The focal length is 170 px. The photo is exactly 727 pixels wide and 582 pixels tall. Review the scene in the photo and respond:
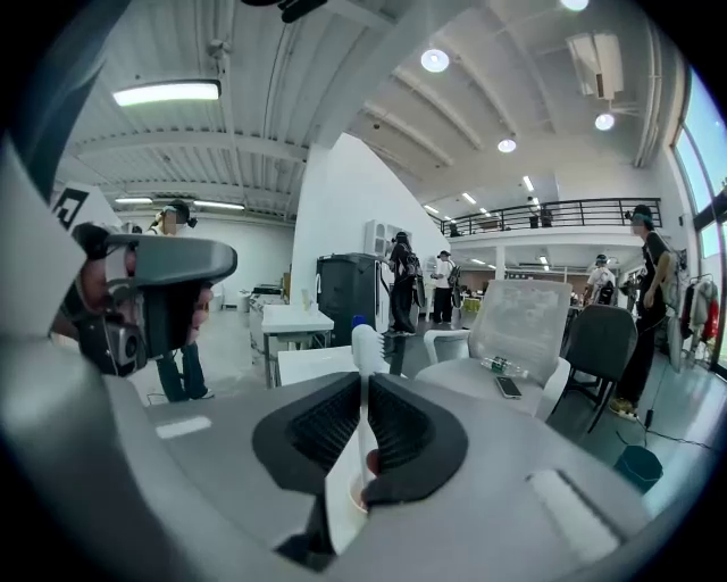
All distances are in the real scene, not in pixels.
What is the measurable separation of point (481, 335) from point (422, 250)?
3.440m

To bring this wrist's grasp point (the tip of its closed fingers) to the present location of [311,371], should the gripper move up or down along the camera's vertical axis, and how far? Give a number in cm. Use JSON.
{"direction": "down", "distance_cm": 25.2}

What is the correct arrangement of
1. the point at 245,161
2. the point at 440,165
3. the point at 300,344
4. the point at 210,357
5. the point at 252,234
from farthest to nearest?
the point at 440,165
the point at 252,234
the point at 245,161
the point at 210,357
the point at 300,344

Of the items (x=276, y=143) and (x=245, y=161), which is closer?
(x=276, y=143)

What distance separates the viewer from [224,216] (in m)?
3.842

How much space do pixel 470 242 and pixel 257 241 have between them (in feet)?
22.547

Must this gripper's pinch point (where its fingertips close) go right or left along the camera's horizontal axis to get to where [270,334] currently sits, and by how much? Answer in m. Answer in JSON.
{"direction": "left", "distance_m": 0.585}

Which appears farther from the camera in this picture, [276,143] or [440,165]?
[440,165]

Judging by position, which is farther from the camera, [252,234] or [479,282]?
[479,282]

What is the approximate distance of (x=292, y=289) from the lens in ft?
5.886

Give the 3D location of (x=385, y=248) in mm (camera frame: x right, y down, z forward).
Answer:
(379, -751, 3144)

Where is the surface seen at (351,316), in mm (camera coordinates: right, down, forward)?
(-123, 250, 1504)

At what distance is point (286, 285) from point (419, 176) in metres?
7.721

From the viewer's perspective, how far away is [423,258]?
4001 mm

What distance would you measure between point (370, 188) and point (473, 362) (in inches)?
130.22

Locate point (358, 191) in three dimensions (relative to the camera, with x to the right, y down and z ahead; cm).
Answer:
(-12.9, -178.5, 290.6)

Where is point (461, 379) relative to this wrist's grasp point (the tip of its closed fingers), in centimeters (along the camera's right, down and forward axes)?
(42.4, 34.0, 52.8)

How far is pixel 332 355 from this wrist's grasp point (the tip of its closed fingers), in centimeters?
68.9

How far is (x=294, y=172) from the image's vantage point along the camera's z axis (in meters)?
2.634

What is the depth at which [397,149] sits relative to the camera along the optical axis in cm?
560.2

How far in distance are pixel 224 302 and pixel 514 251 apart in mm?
9007

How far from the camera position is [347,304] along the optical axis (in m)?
1.532

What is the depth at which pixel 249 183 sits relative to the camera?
2935 mm

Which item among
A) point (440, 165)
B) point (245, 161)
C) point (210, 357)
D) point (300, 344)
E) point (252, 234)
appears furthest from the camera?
point (440, 165)

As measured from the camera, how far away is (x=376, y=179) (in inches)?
123.42

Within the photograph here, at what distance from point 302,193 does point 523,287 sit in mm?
2076

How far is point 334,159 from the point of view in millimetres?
2552
